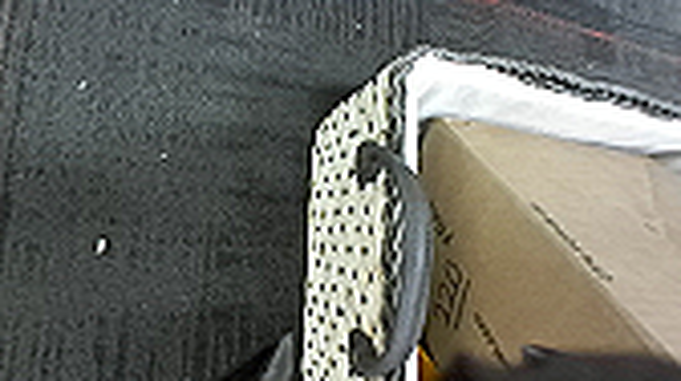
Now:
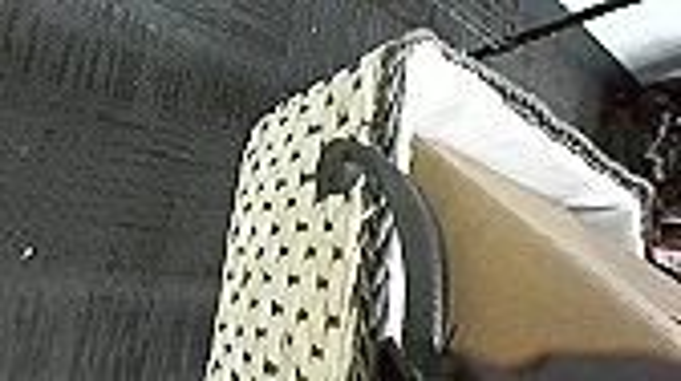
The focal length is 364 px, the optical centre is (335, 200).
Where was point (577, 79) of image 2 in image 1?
out of view
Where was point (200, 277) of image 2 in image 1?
hidden
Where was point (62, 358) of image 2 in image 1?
out of view
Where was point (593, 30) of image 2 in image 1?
out of view
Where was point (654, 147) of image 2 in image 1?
out of view
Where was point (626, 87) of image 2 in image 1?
out of view
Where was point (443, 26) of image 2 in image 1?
out of view
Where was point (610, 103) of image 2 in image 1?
out of view
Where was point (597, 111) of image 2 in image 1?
out of view
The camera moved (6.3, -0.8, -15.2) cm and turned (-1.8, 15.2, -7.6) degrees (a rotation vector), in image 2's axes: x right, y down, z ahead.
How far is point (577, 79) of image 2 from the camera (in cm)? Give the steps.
In image 1: out of view, so can't triangulate
Estimated depth ≈ 145.2 cm
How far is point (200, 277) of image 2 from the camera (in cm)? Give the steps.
In image 1: hidden, so can't triangulate
Estimated depth ≈ 62.7 cm
